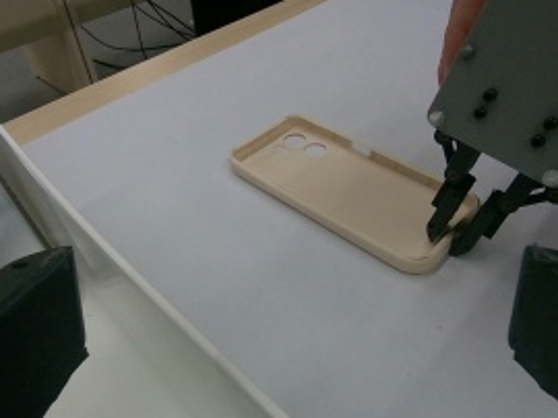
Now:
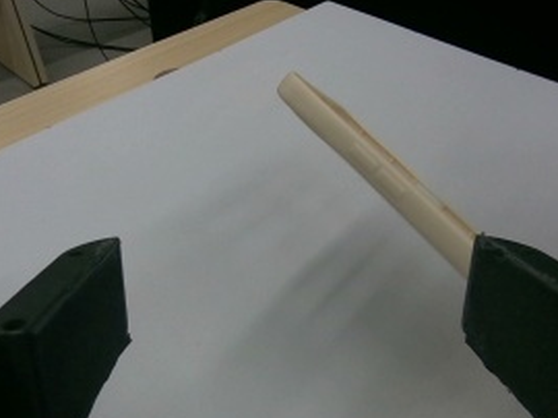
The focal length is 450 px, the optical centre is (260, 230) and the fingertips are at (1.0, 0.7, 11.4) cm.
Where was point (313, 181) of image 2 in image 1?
[360, 113]
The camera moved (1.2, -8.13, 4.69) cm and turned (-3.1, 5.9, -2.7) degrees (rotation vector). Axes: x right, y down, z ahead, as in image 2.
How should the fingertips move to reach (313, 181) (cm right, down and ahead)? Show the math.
Same point in image 1: (360, 113)
Lens distortion: small
Corrected for the turn = (360, 113) rotated by (3.1, -5.9, 2.7) degrees = (319, 93)
Parallax in y = 93 - 181 = -88 px
Pixels from centre = 93 - 230 = -137 px
Depth = (focal length * move down - pixels from centre * move ahead) / parallax = (450 * (-8.13) - (-137) * 4.69) / (-88) = (-3658.5 - (-642.53)) / (-88) = -3015.97 / (-88) = 34.3 cm
Right of the camera = (x - centre x) * depth / focal length = (313 - 260) * 34.3 / 450 = 4.0 cm
Down from the camera = (y - centre y) * depth / focal length = (181 - 230) * 34.3 / 450 = -3.7 cm
From the fingertips = (right, down, depth) - fingertips = (4.0, -3.7, 34.3) - (1.0, 0.7, 11.4) = (3.0, -4.4, 22.9) cm
Between the fingers? no
